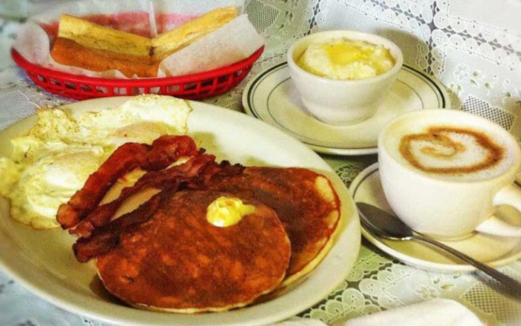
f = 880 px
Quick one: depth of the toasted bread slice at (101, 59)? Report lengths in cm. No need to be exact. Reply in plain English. It's 77 centimetres away.
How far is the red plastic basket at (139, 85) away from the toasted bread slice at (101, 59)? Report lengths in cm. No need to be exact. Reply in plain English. Best guess: 6 centimetres.
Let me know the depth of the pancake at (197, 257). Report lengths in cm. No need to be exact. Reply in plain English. 57 centimetres or so.
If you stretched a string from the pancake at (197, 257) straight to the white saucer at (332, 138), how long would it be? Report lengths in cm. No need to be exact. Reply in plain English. They're about 20 centimetres apart.
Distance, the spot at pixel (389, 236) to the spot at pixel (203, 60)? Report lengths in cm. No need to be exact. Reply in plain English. Close to 25 centimetres.
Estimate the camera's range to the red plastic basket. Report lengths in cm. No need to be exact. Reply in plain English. The depth is 73 centimetres.
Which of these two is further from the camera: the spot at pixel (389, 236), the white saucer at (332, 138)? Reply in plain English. the white saucer at (332, 138)
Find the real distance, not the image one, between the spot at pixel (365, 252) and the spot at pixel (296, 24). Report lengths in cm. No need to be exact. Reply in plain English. Straight line: 34 centimetres.
